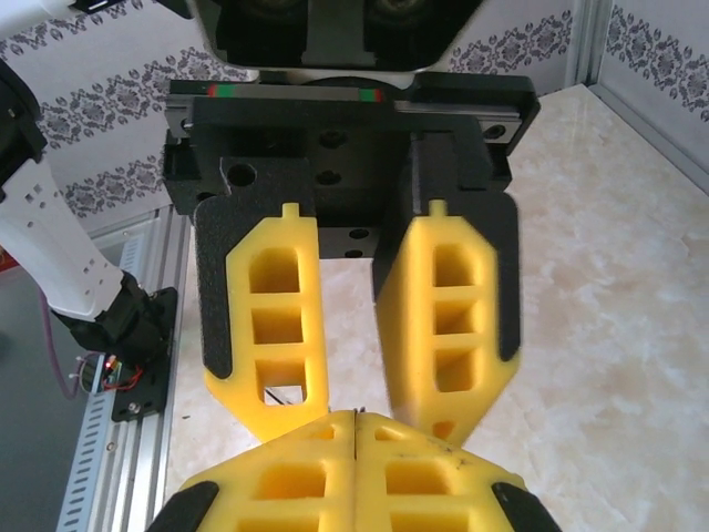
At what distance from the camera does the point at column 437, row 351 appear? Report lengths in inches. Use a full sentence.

The point at column 437, row 351 is at a depth of 3.9 in.

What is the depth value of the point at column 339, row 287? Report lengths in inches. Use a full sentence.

The range from the camera to the point at column 339, row 287 is 23.1 in.

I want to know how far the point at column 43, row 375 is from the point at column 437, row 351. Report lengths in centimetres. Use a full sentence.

The point at column 437, row 351 lies at a distance from the point at column 43, row 375 of about 72.1 cm.

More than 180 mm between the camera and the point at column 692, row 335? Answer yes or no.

yes

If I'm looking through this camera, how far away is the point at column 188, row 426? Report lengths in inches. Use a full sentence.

The point at column 188, row 426 appears at a camera distance of 20.3 in.

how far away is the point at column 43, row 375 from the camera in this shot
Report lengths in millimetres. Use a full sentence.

Looking through the camera, the point at column 43, row 375 is about 628 mm away.

